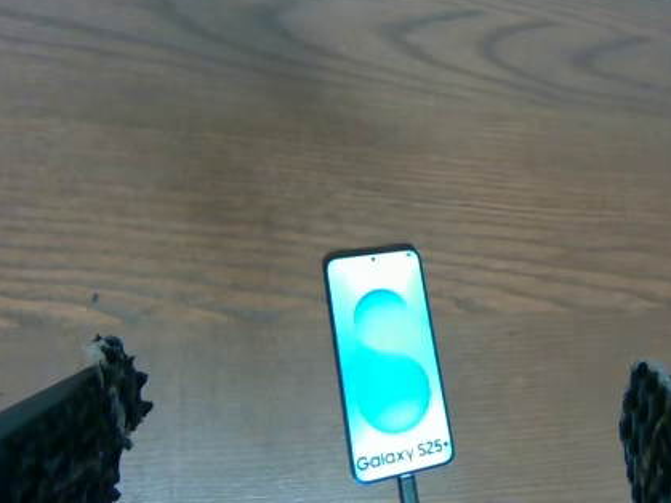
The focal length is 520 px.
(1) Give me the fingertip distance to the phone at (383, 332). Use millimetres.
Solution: approximately 289 millimetres
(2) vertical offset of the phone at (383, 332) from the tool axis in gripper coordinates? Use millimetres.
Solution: down by 172 millimetres
